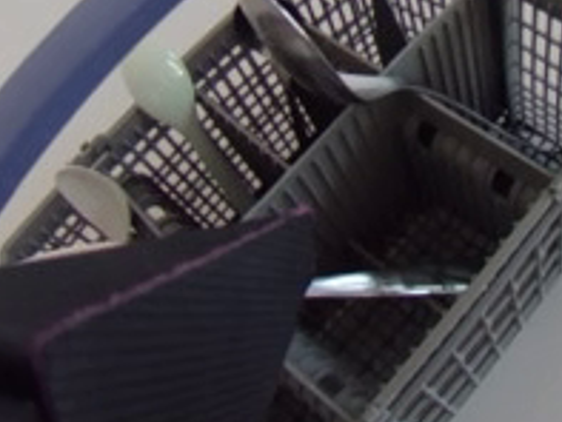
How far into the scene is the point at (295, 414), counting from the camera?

28.3 cm

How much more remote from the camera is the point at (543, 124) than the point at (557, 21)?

6.0 cm

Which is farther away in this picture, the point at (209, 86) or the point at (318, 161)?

the point at (209, 86)

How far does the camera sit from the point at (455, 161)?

24.4 cm

